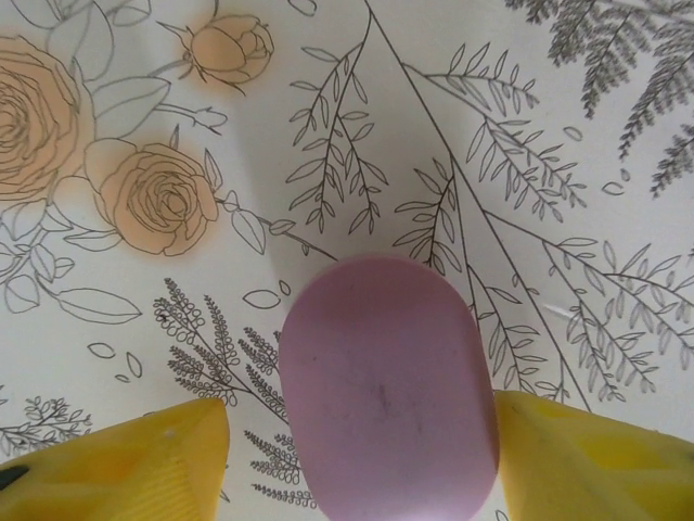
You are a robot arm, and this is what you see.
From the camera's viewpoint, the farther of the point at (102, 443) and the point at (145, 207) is the point at (145, 207).
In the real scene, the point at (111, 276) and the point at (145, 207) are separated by 1.9 centimeters, point to point.
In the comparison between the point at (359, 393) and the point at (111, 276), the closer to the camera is the point at (359, 393).
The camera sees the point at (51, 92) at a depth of 10.1 centimeters.
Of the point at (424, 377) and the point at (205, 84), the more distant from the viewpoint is the point at (205, 84).
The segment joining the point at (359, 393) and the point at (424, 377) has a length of 1.3 centimeters.
